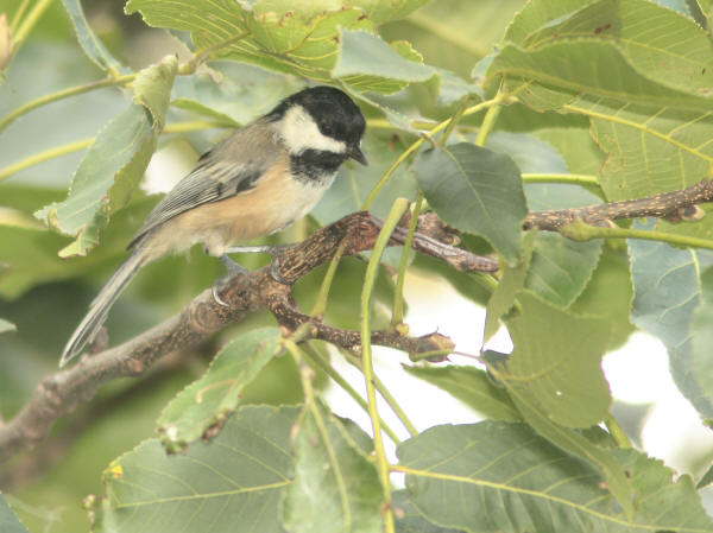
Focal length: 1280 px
(1) What is the distance between the surface at x=52, y=77 and the bird at x=243, y=190, measured point to point? In cm, please.
Solution: 8.0 cm
(2) need distance the surface at x=456, y=441 to the surface at x=366, y=228
In cm, please.
Solution: 6.1 cm
(3) Checking: how far is the surface at x=687, y=71 from my camera right now? In cm, please.
Solution: 29.6 cm
